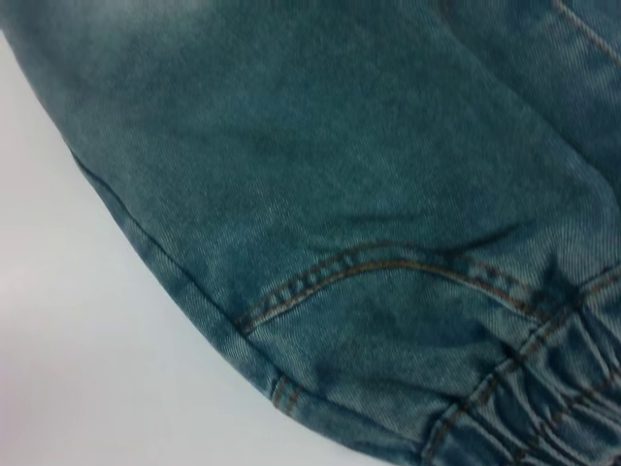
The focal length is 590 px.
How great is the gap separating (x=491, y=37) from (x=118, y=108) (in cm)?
16.6

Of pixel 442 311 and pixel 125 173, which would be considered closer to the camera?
pixel 442 311

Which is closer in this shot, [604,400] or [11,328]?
[604,400]

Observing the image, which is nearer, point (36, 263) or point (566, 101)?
point (566, 101)

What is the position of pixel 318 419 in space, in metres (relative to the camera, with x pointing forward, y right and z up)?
(0.216, 0.001, -0.068)

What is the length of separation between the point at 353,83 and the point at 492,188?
73 millimetres

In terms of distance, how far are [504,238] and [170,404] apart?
144mm

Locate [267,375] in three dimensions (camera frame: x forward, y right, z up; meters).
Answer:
(0.224, -0.019, -0.054)

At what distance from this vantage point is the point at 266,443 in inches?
8.77

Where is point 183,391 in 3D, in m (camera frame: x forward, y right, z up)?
(0.236, -0.053, -0.063)

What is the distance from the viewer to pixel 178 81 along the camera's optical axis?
0.881ft

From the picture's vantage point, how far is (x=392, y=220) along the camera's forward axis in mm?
224

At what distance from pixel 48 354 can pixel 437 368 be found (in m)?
0.166

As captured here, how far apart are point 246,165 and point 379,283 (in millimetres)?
77

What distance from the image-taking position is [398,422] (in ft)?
0.681

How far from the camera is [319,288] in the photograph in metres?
0.226

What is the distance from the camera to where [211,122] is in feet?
0.851

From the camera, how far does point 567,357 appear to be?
197 mm

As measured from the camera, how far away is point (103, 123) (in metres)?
0.273

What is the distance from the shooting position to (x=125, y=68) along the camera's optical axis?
0.278 m

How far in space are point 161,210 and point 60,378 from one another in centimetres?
8.3
